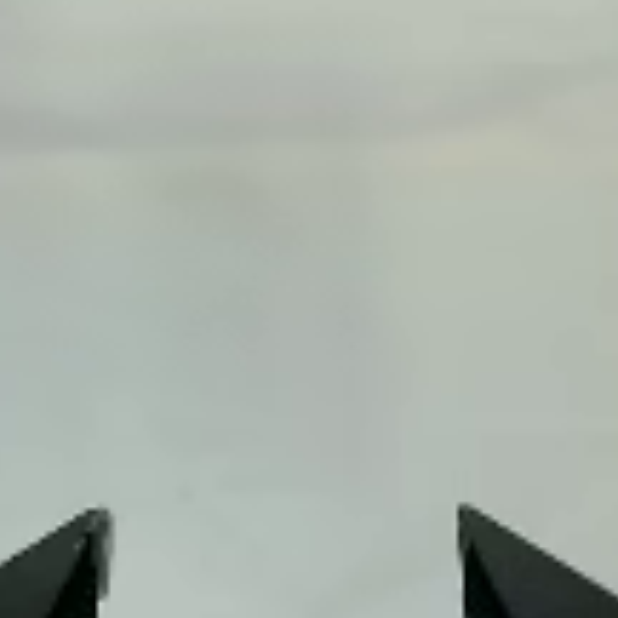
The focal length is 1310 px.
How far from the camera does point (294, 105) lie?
11.24 inches

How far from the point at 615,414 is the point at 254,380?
8.1cm

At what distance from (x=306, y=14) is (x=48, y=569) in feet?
0.548

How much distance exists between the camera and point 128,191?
304 millimetres

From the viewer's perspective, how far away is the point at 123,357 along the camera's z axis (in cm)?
31.6

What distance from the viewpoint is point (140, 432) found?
1.046 ft

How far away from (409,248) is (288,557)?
0.083 m

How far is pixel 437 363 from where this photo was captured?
29.0cm

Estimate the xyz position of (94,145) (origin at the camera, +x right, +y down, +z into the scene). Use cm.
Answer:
(-5.0, -3.8, 30.4)

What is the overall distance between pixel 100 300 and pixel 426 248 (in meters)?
0.082

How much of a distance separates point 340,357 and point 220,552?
0.061 meters

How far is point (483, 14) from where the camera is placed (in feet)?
0.879

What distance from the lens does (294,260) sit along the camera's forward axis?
295 millimetres

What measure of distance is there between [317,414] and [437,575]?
0.151ft

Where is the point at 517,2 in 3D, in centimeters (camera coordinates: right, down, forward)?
(4.1, -6.0, 26.5)

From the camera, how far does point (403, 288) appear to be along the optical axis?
288 mm

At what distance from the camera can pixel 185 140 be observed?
0.296 metres

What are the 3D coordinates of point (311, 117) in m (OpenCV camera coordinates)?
(0.000, -0.041, 0.285)
